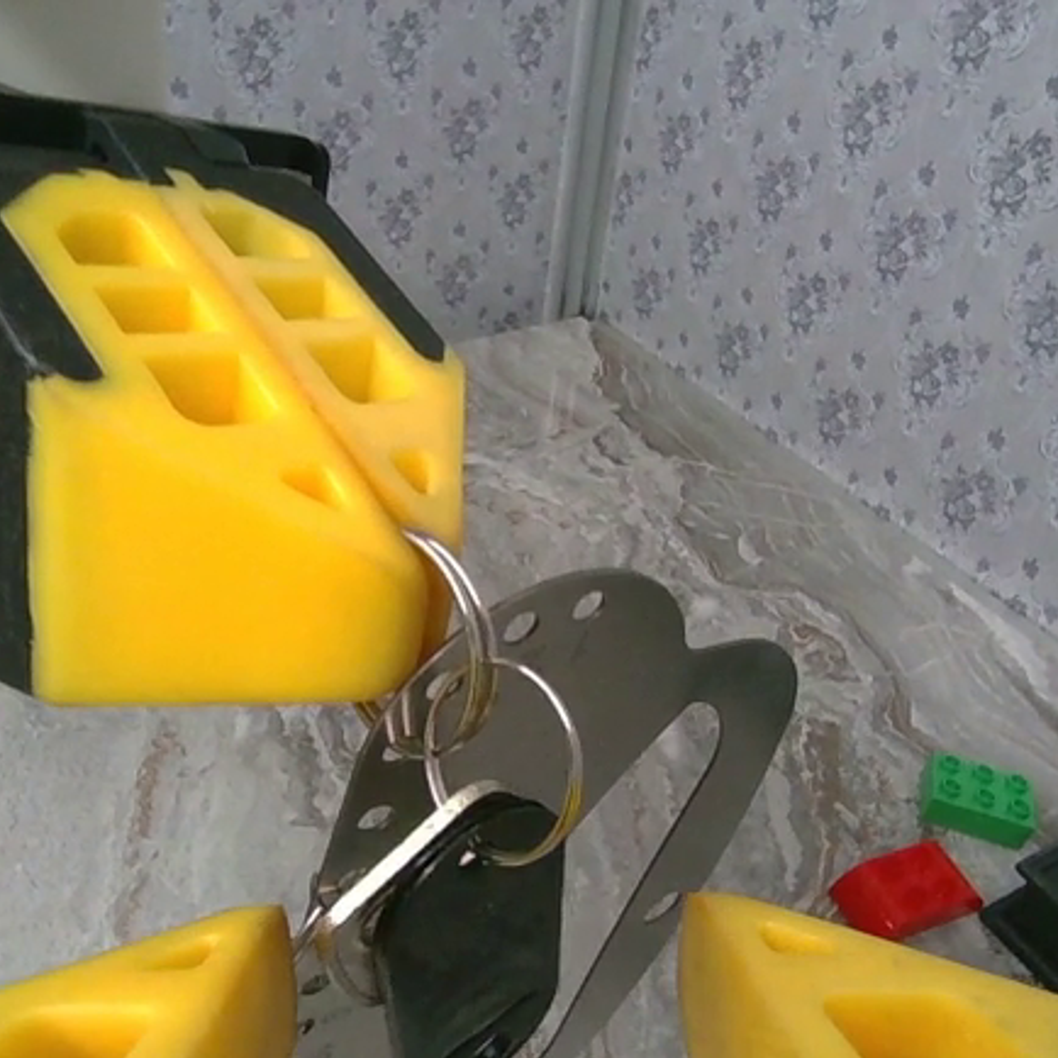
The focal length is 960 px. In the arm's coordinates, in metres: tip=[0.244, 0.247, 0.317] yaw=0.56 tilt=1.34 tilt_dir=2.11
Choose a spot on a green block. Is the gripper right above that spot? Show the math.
Green block: pixel (978, 795)
Where the gripper would land: below the picture
Error right in the picture ≈ 0.268 m
Error up in the picture ≈ 0.245 m
Picture right, in the arm's axes = (cos(yaw), sin(yaw)) = (cos(0.56), sin(0.56)) = (0.847, 0.531)
Picture up, in the arm's axes = (-sin(yaw), cos(yaw)) = (-0.531, 0.847)
Move = error right × picture right + error up × picture up = 0.268 × (0.847, 0.531) + 0.245 × (-0.531, 0.847) = (0.097, 0.350) m
Goal = tip + move = (0.244, 0.247) + (0.097, 0.350) = (0.341, 0.597) m
Distance to move = √(0.097² + 0.350²) = 0.363 m
Lined up (within 0.02 m)? 0.363 ≥ 0.02, so no
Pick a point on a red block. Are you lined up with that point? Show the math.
Red block: pixel (905, 886)
Where the gripper would land: below the picture
Error right in the picture ≈ 0.213 m
Error up in the picture ≈ 0.195 m
Picture right, in the arm's axes = (cos(yaw), sin(yaw)) = (cos(0.56), sin(0.56)) = (0.847, 0.531)
Picture up, in the arm's axes = (-sin(yaw), cos(yaw)) = (-0.531, 0.847)
Move = error right × picture right + error up × picture up = 0.213 × (0.847, 0.531) + 0.195 × (-0.531, 0.847) = (0.077, 0.278) m
Goal = tip + move = (0.244, 0.247) + (0.077, 0.278) = (0.321, 0.525) m
Distance to move = √(0.077² + 0.278²) = 0.288 m
Lined up (within 0.02 m)? 0.288 ≥ 0.02, so no
